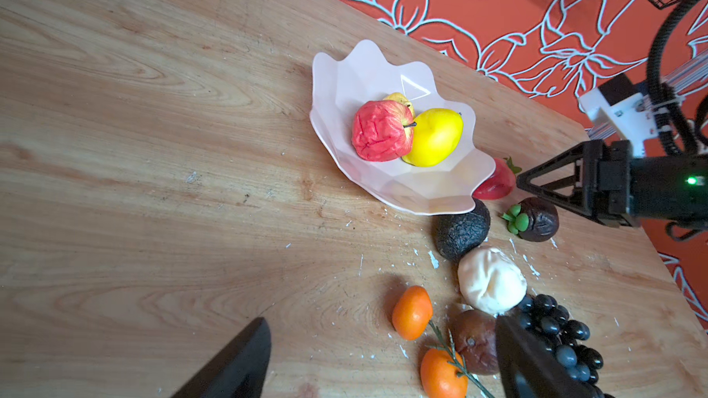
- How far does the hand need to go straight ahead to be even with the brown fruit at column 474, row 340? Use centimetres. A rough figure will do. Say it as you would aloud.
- nine centimetres
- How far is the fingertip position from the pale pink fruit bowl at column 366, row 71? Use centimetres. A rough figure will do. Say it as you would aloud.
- thirty-four centimetres
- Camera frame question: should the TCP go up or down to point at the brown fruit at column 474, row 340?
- down
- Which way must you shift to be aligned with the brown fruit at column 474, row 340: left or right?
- right
